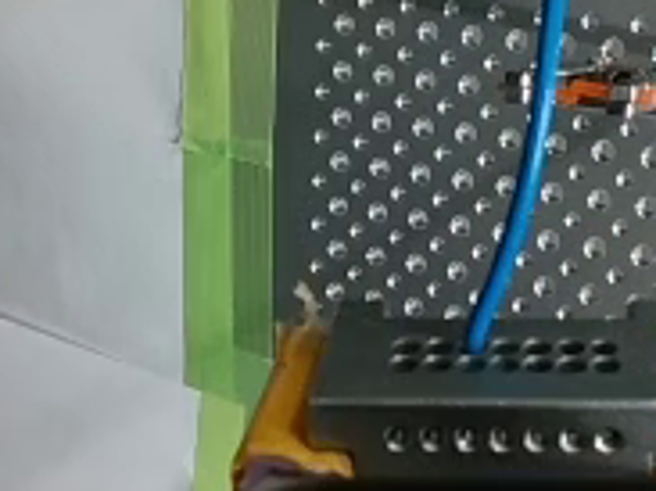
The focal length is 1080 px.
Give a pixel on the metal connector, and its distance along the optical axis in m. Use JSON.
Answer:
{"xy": [507, 374], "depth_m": 0.115}

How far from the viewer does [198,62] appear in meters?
0.507

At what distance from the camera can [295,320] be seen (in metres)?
0.511

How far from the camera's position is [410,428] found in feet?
0.371

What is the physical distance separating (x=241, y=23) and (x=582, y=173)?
17.0 centimetres

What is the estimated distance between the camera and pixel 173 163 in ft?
1.730

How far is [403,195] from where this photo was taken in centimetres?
46.8

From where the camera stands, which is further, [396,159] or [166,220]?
[166,220]

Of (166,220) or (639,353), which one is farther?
(166,220)

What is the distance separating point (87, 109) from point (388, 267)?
0.178 metres

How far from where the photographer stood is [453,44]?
43.9 centimetres

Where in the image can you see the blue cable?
[532,130]

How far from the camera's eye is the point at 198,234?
1.733 ft

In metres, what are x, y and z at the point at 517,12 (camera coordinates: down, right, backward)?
(-0.093, 0.075, -0.422)

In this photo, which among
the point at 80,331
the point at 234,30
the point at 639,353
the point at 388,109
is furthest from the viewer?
the point at 80,331

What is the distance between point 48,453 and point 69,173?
0.160 m

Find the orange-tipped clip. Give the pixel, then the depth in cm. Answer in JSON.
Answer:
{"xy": [604, 87], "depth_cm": 24.7}

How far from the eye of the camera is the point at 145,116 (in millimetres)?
532

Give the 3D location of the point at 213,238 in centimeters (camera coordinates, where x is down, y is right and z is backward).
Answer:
(-0.4, -5.3, -52.4)

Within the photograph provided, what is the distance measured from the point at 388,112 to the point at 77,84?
173 millimetres
